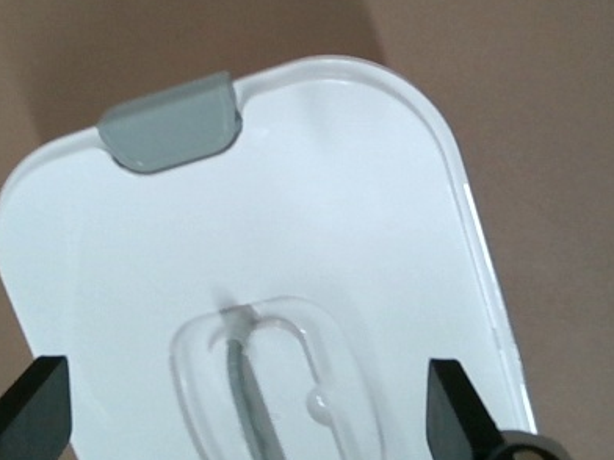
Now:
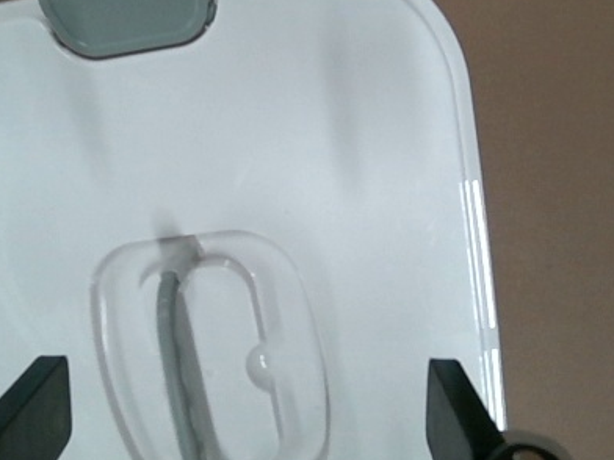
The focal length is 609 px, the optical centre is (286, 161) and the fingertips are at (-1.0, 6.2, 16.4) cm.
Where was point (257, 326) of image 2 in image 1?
[311, 372]
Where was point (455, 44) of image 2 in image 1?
[441, 120]
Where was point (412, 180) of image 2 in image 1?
[422, 238]
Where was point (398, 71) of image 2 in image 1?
[397, 152]
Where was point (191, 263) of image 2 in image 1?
[250, 328]
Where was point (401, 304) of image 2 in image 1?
[429, 339]
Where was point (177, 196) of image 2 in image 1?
[230, 274]
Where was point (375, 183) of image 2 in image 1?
[391, 245]
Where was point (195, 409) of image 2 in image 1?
[270, 449]
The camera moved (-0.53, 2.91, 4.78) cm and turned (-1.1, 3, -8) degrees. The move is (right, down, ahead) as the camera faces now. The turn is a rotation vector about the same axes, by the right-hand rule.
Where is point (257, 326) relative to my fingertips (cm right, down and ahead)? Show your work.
Same point in image 1: (311, 372)
Lens distortion: small
Without the rotation = (311, 372) rotated by (1.1, -3, 8) degrees = (251, 358)
Shift in y = 358 - 326 = 32 px
Pixels from centre = 358 - 161 = 197 px
Depth = (focal length · move down - pixels from centre · move ahead) / shift = (609 · 2.91 - 197 · 4.78) / 32 = (1772.19 - 941.66) / 32 = 830.53 / 32 = 26.0 cm
Right of the camera = (x - centre x) · depth / focal length = (257 - 286) · 26.0 / 609 = -1.2 cm
Down from the camera = (y - centre y) · depth / focal length = (326 - 161) · 26.0 / 609 = 7.0 cm
Offset = (right, down, depth) - fingertips = (-1.2, 7.0, 26.0) - (-1.0, 6.2, 16.4) = (-0.2, 0.8, 9.6) cm
Between the fingers? no
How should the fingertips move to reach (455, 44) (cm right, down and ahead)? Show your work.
Same point in image 1: (441, 120)
Lens distortion: small
Without the rotation = (441, 120) rotated by (1.1, -3, 8) degrees = (413, 128)
Shift in y = 128 - 44 = 84 px
Pixels from centre = 128 - 161 = -33 px
Depth = (focal length · move down - pixels from centre · move ahead) / shift = (609 · 2.91 - (-33) · 4.78) / 84 = (1772.19 - (-157.74)) / 84 = 1929.93 / 84 = 23.0 cm
Right of the camera = (x - centre x) · depth / focal length = (455 - 286) · 23.0 / 609 = 6.4 cm
Down from the camera = (y - centre y) · depth / focal length = (44 - 161) · 23.0 / 609 = -4.4 cm
Offset = (right, down, depth) - fingertips = (6.4, -4.4, 23.0) - (-1.0, 6.2, 16.4) = (7.4, -10.6, 6.6) cm
Between the fingers? no
